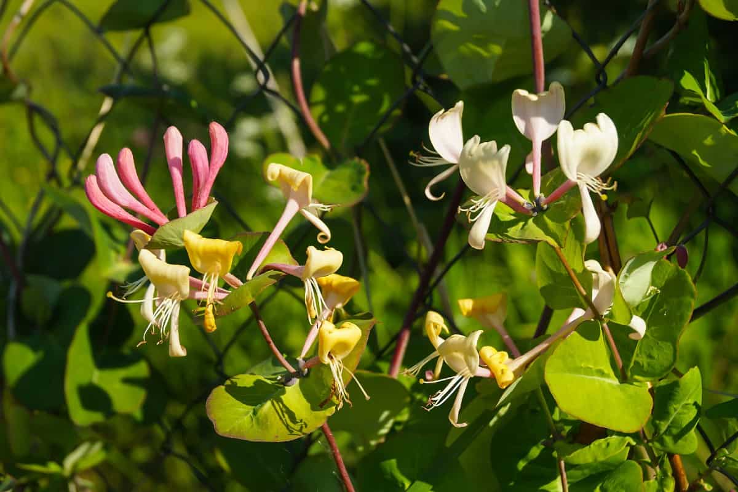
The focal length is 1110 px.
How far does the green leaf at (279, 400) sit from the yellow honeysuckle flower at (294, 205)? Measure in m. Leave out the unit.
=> 0.070
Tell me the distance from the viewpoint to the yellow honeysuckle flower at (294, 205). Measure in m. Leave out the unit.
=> 0.403
